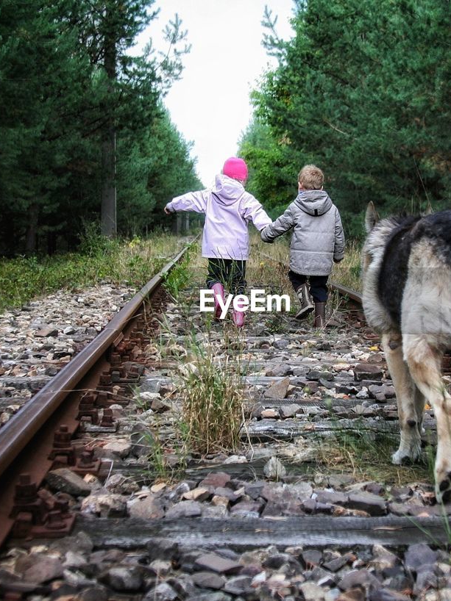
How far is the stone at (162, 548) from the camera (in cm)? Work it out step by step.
Opposite edges: (145, 548), (178, 549)
True span ≈ 11.6 cm
Span in pixels = sqrt((178 - 145)^2 + (549 - 548)^2) = 33 px
Focal length ≈ 750 px
Depth = focal length * true span / span in pixels = 750 * 11.6 / 33 = 263.6 cm
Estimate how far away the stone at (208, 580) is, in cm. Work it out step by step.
Opposite edges: (190, 576), (225, 582)
True span ≈ 11.7 cm
Span in pixels = sqrt((225 - 190)^2 + (582 - 576)^2) = 36 px
Depth = focal length * true span / span in pixels = 750 * 11.7 / 36 = 243.8 cm
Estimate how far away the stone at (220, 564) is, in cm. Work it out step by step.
Opposite edges: (197, 557), (236, 570)
True span ≈ 14.2 cm
Span in pixels = sqrt((236 - 197)^2 + (570 - 557)^2) = 41 px
Depth = focal length * true span / span in pixels = 750 * 14.2 / 41 = 259.8 cm
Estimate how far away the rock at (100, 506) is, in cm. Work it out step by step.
Opposite edges: (80, 505), (127, 505)
True span ≈ 18.9 cm
Span in pixels = 127 - 80 = 47 px
Depth = focal length * true span / span in pixels = 750 * 18.9 / 47 = 301.6 cm
